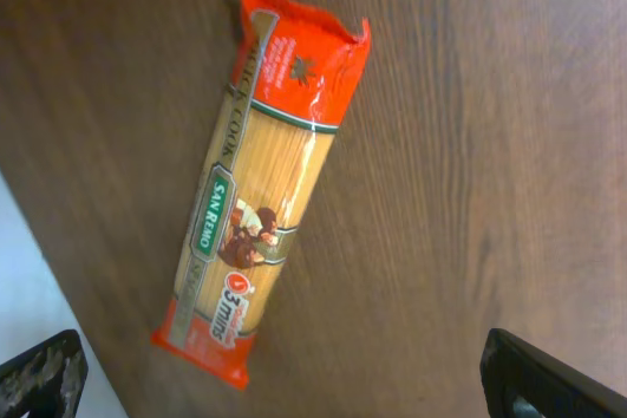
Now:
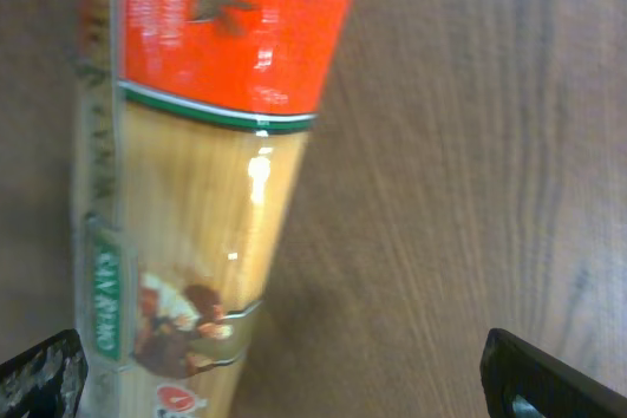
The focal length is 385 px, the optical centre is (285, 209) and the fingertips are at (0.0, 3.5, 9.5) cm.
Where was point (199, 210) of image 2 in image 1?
[274, 167]
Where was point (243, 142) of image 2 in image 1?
[304, 134]
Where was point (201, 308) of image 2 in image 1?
[264, 222]
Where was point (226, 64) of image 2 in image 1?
[301, 97]
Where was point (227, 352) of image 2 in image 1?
[273, 255]
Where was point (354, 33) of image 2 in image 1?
[363, 91]
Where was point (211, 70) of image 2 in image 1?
[294, 99]
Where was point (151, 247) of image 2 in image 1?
[245, 184]
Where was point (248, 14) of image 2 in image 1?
[314, 78]
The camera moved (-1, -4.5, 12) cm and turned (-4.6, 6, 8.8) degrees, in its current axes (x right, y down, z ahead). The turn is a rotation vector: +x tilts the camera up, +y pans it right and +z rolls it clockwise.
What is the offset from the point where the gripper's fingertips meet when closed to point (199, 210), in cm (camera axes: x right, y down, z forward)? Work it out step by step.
Same point in image 1: (274, 167)
Lens distortion: small
Corrected for the turn = (274, 167) rotated by (4.6, -6, -8.8) degrees = (224, 140)
Disparity in y = 140 - 210 = -70 px
Pixels from centre = 140 - 209 = -69 px
Depth = (focal length × move down - pixels from centre × move ahead) / disparity = (385 × (-4.5) - (-69) × 12) / (-70) = (-1732.5 - (-828)) / (-70) = -904.5 / (-70) = 12.9 cm
Right of the camera = (x - centre x) × depth / focal length = (199 - 285) × 12.9 / 385 = -2.9 cm
Down from the camera = (y - centre y) × depth / focal length = (210 - 209) × 12.9 / 385 = 0.0 cm
Offset = (right, down, depth) - fingertips = (-2.9, 0.0, 12.9) - (0.0, 3.5, 9.5) = (-2.9, -3.5, 3.4) cm
Would the fingertips close on that exact spot? no
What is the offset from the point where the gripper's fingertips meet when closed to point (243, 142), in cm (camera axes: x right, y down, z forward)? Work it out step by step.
Same point in image 1: (304, 134)
Lens distortion: small
Corrected for the turn = (304, 134) rotated by (4.6, -6, -8.8) degrees = (249, 102)
Disparity in y = 102 - 142 = -40 px
Pixels from centre = 102 - 209 = -107 px
Depth = (focal length × move down - pixels from centre × move ahead) / disparity = (385 × (-4.5) - (-107) × 12) / (-40) = (-1732.5 - (-1284)) / (-40) = -448.5 / (-40) = 11.2 cm
Right of the camera = (x - centre x) × depth / focal length = (243 - 285) × 11.2 / 385 = -1.2 cm
Down from the camera = (y - centre y) × depth / focal length = (142 - 209) × 11.2 / 385 = -1.9 cm
Offset = (right, down, depth) - fingertips = (-1.2, -1.9, 11.2) - (0.0, 3.5, 9.5) = (-1.2, -5.4, 1.7) cm
Would the fingertips close on that exact spot? no
